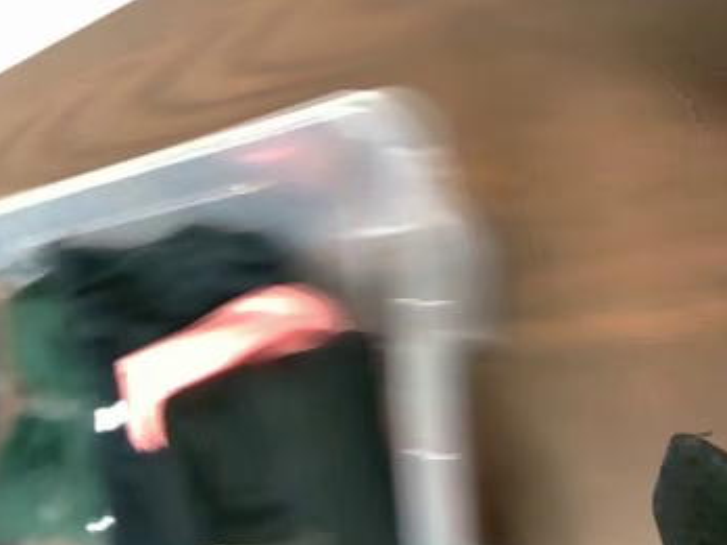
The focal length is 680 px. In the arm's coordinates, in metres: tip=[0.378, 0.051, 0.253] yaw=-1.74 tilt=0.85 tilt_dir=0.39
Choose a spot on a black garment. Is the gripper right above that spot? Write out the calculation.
Black garment: pixel (278, 439)
Spot straight below the gripper: (621, 440)
Error right in the image ≈ -0.120 m
Error up in the image ≈ 0.002 m
Image right, in the arm's axes = (cos(yaw), sin(yaw)) = (cos(-1.74), sin(-1.74)) = (-0.168, -0.986)
Image up, in the arm's axes = (-sin(yaw), cos(yaw)) = (0.986, -0.168)
Move = error right * image right + error up * image up = -0.120 * (-0.168, -0.986) + 0.002 * (0.986, -0.168) = (0.022, 0.118) m
Goal = tip + move = (0.378, 0.051) + (0.022, 0.118) = (0.400, 0.169) m
Length of the move = sqrt(0.022^2 + 0.118^2) = 0.120 m
Lined up (within 0.02 m)? 0.120 >= 0.02, so no
